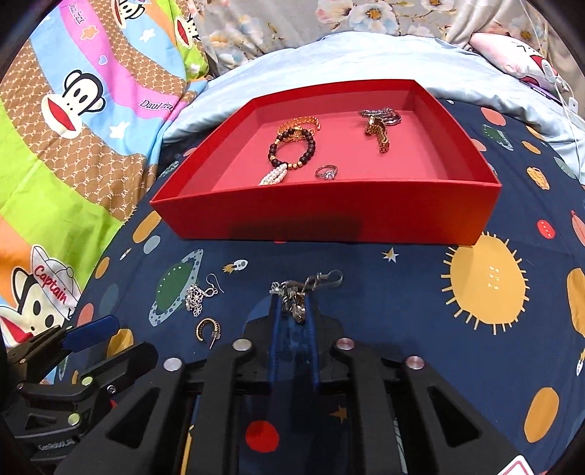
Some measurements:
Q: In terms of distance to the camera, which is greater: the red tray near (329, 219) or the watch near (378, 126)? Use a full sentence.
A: In this photo, of the red tray near (329, 219) and the watch near (378, 126), the more distant one is the watch.
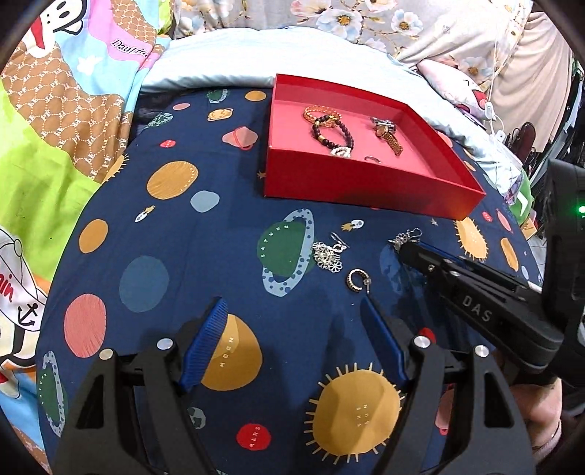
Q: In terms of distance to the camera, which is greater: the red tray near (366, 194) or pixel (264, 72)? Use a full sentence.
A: In this photo, of the red tray near (366, 194) and pixel (264, 72), the more distant one is pixel (264, 72).
